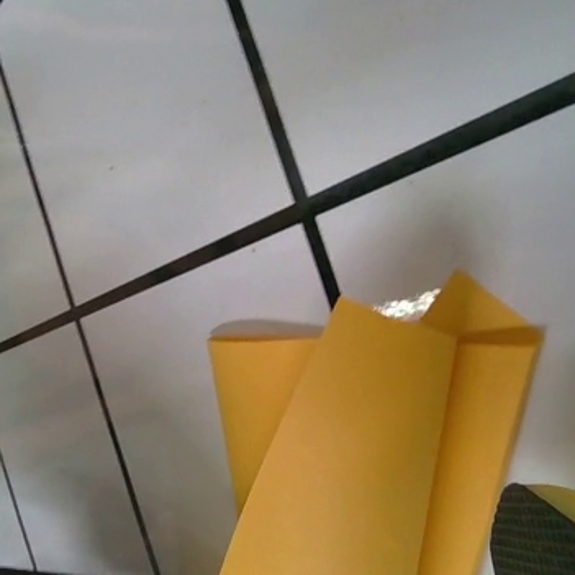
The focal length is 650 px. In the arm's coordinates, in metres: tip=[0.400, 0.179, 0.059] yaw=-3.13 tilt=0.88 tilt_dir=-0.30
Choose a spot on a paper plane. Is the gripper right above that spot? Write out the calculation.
Paper plane: at (380, 507)
Spot straight below the gripper: (349, 450)
Gap right in the image ≈ 0.005 m
Gap up in the image ≈ -0.010 m
Image right, in the arm's axes = (cos(yaw), sin(yaw)) = (cos(-3.13), sin(-3.13)) = (-1.000, -0.012)
Image up, in the arm's axes = (-sin(yaw), cos(yaw)) = (0.012, -1.000)
Move = gap right × image right + gap up × image up = 0.005 × (-1.000, -0.012) + (-0.010) × (0.012, -1.000) = (-0.005, 0.010) m
New position = tip + move = (0.400, 0.179) + (-0.005, 0.010) = (0.395, 0.189) m
Distance to move = √((-0.005)² + 0.010²) = 0.011 m
Lined up (within 0.02 m)? 0.011 < 0.02, so yes
